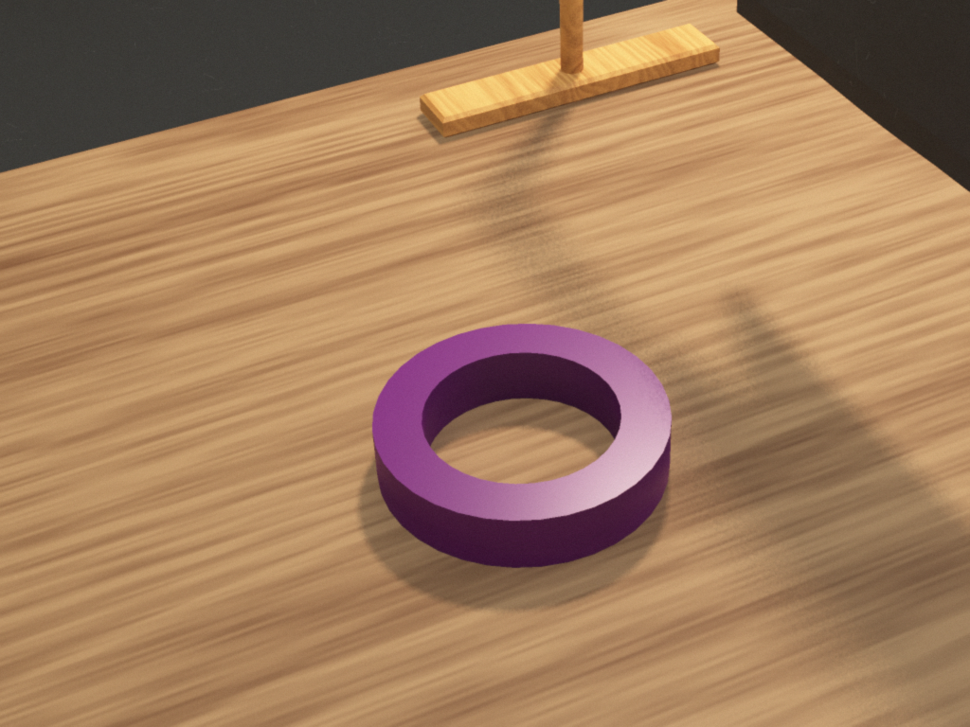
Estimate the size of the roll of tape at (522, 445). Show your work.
True size ≈ 11.0 cm
Edge pixels: (374, 445), (670, 445)
Size in pixels = 670 - 374 = 296 px
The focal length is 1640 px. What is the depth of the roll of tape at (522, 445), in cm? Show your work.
Distance from the camera = focal length · true size / size in pixels = 1640 · 11.0 / 296 = 60.9 cm
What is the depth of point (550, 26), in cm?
277.4
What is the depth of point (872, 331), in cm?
69.3
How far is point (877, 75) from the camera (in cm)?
58.2
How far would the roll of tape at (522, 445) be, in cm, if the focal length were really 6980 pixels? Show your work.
Distance from the camera = focal length · true size / size in pixels = 6980 · 11.0 / 296 = 259.4 cm
